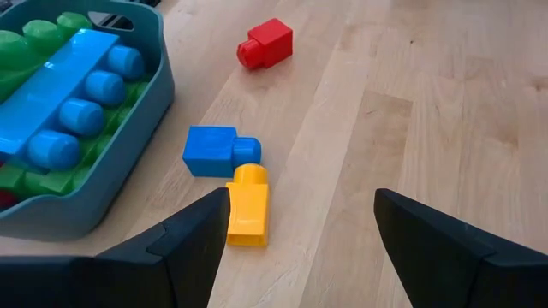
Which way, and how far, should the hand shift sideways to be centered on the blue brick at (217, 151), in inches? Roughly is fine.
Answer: 2 inches left.
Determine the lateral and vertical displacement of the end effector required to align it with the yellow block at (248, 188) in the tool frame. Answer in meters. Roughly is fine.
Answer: The gripper should go 0.03 meters left and 0.03 meters down.
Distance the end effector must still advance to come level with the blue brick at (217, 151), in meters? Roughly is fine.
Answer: Approximately 0.11 meters.
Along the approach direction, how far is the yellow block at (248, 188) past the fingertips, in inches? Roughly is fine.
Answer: About 3 inches along the axis.
